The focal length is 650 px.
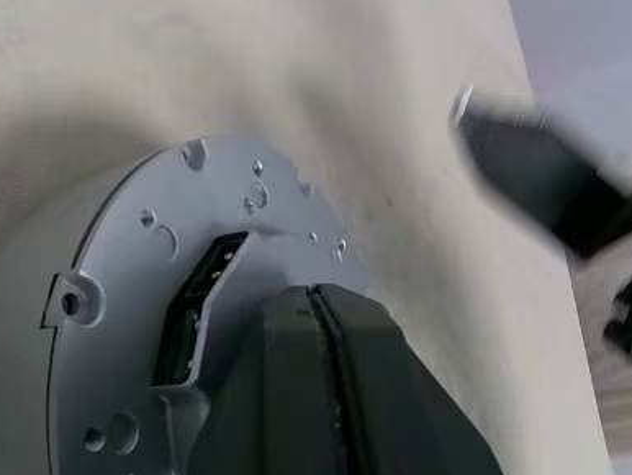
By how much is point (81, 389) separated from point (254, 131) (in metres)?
0.129

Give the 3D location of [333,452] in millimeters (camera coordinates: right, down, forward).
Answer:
(2, 20, 61)

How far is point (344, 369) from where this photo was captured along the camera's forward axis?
0.238 feet

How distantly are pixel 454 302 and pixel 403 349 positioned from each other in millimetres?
244

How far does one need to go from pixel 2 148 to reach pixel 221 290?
57 millimetres

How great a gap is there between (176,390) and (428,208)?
233 mm

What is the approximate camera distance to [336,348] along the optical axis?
0.077 m

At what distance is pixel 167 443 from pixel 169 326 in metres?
0.017

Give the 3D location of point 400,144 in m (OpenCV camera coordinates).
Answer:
(0.037, -0.042, 0.298)

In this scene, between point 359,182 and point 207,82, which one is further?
point 359,182

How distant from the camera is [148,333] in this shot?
94mm

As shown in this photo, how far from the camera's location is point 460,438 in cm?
6.8

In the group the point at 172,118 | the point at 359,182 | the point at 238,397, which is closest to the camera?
the point at 238,397

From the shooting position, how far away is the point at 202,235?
0.110m

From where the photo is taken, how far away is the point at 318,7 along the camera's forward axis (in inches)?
10.19

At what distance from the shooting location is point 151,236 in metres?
0.099

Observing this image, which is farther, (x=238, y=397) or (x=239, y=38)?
(x=239, y=38)

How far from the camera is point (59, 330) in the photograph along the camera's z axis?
8.2cm

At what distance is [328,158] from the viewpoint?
0.238 m

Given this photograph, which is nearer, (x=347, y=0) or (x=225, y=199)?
(x=225, y=199)

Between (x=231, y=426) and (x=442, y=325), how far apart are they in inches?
9.50

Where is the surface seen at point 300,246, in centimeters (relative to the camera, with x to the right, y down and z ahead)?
(-0.3, 0.2, 12.5)

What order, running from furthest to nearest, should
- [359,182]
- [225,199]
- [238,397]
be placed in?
[359,182], [225,199], [238,397]
